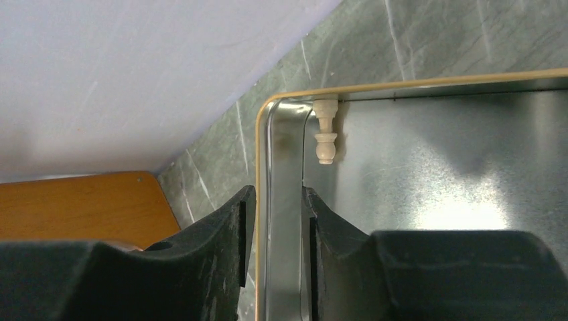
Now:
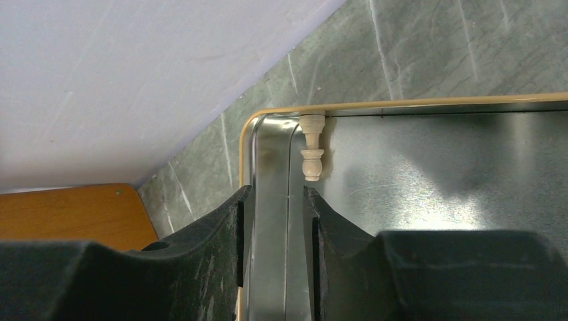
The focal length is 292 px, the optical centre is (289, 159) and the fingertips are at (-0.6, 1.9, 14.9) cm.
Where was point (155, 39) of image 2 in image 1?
[173, 28]
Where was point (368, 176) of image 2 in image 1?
[380, 159]
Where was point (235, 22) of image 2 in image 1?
[249, 10]
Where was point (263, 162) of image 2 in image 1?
[278, 146]
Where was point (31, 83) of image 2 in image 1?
[60, 75]
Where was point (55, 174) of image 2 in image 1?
[81, 162]
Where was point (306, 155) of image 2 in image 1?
[320, 139]
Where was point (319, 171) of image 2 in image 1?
[333, 154]
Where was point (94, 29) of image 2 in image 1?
[117, 21]
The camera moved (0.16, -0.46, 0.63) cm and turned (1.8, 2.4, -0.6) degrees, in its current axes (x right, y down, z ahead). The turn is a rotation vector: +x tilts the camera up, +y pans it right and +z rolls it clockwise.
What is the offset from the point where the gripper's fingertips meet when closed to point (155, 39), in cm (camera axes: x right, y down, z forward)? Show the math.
Same point in image 1: (173, 28)
Lens distortion: small
Without the rotation = (173, 28) rotated by (-1.8, -2.4, 0.6) degrees = (162, 35)
Parallax in x = 162 - 155 = 7 px, too small to triangulate
Estimated depth ≈ 17.3 cm
Right of the camera = (x - centre x) · depth / focal length = (155 - 289) · 17.3 / 292 = -7.9 cm
Down from the camera = (y - centre y) · depth / focal length = (39 - 159) · 17.3 / 292 = -7.1 cm
Offset = (right, down, depth) - fingertips = (-7.9, -7.1, 17.3) - (-0.6, 1.9, 14.9) = (-7.3, -9.0, 2.4) cm
Between the fingers? no
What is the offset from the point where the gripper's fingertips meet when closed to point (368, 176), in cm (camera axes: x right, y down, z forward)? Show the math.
Same point in image 1: (380, 159)
Lens distortion: small
Without the rotation = (380, 159) rotated by (-1.8, -2.4, 0.6) degrees = (367, 169)
Parallax in y = 169 - 176 = -7 px, too small to triangulate
Estimated depth ≈ 18.2 cm
Right of the camera = (x - centre x) · depth / focal length = (368 - 289) · 18.2 / 292 = 4.9 cm
Down from the camera = (y - centre y) · depth / focal length = (176 - 159) · 18.2 / 292 = 1.1 cm
Offset = (right, down, depth) - fingertips = (4.9, 1.1, 18.2) - (-0.6, 1.9, 14.9) = (5.5, -0.8, 3.3) cm
Between the fingers? no
